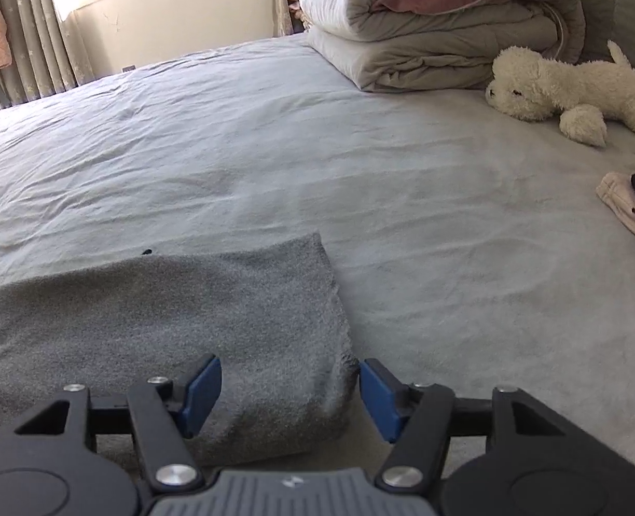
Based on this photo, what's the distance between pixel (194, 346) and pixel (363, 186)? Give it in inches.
roughly 8.8 inches
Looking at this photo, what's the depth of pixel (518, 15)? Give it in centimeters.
roughly 54.4 centimeters
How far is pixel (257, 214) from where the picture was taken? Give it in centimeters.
roughly 34.3 centimeters
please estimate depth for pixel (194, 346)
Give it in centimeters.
roughly 21.2 centimeters
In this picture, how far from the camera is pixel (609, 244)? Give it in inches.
roughly 10.8 inches
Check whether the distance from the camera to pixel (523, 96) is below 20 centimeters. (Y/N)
N
